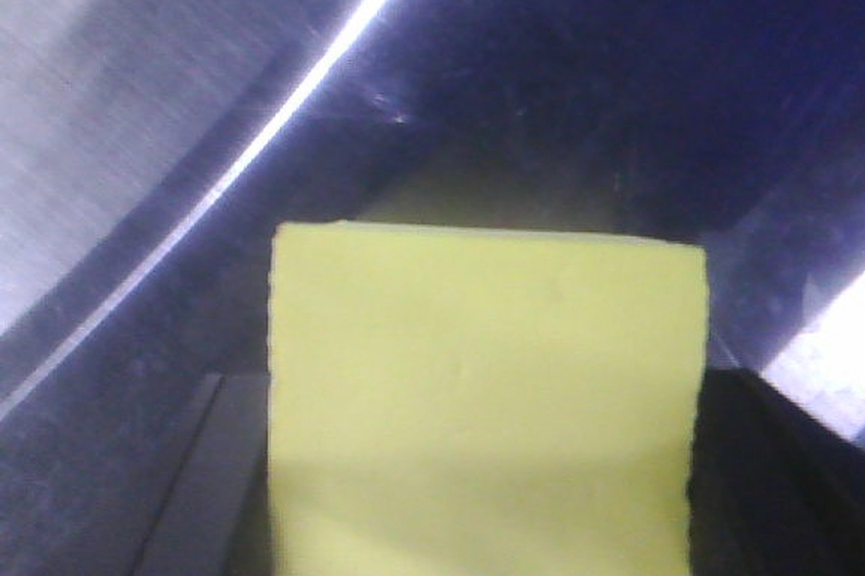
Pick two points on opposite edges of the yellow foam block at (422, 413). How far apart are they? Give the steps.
Actual span ~ 5.3 cm
Opposite edges: (268, 413), (694, 415)
Apparent span = sqrt((694 - 268)**2 + (415 - 413)**2) = 426 px
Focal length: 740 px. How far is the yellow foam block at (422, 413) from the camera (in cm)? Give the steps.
Distance = focal length * actual span / apparent span = 740 * 5.3 / 426 = 9.2 cm
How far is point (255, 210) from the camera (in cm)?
16.3
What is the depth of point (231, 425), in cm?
9.1
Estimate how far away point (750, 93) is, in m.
0.17
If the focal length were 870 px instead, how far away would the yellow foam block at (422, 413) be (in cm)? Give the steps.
Distance = focal length * actual span / apparent span = 870 * 5.3 / 426 = 10.8 cm
